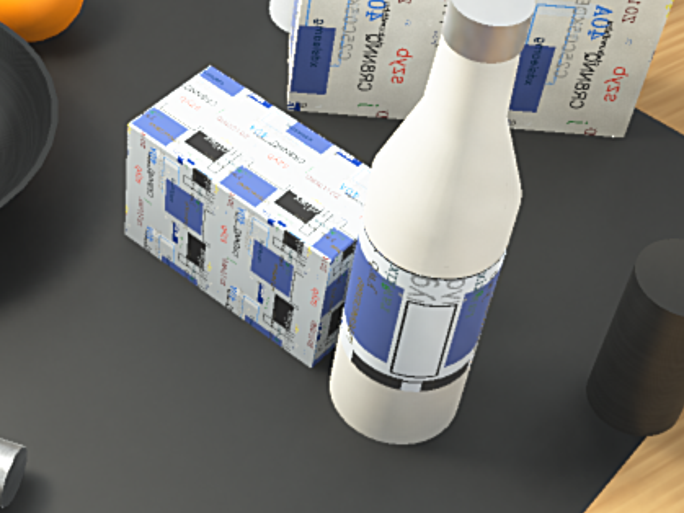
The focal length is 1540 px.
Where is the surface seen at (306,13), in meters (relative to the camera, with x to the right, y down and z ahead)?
(-0.018, -0.123, 0.781)

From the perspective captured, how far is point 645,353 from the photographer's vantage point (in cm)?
67.6

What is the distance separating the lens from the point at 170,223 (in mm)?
725

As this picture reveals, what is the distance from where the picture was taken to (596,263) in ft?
2.573

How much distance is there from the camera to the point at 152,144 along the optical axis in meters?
0.698

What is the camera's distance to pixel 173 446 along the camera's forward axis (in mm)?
679

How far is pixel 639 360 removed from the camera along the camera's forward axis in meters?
0.680

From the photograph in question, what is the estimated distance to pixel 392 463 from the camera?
2.258 ft

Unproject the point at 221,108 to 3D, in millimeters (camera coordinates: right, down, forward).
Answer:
(-56, -69, 715)

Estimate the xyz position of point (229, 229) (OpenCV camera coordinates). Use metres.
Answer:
(-0.051, -0.012, 0.696)

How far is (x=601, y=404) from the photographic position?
714mm

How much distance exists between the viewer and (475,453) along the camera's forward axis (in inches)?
27.47
